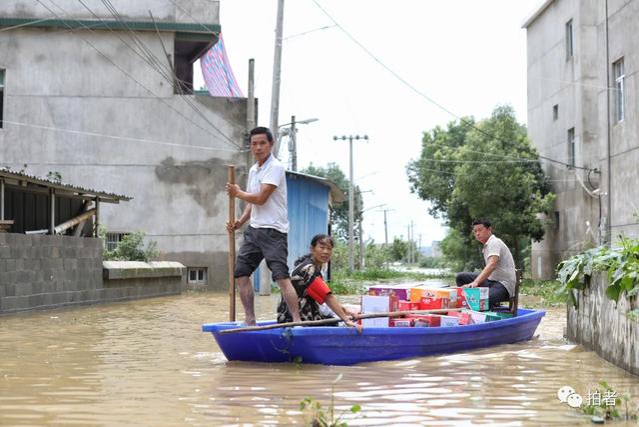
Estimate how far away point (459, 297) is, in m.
10.305
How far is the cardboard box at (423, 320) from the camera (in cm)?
949.2
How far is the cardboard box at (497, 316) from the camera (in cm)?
1052.3
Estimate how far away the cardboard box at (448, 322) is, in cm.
958.6
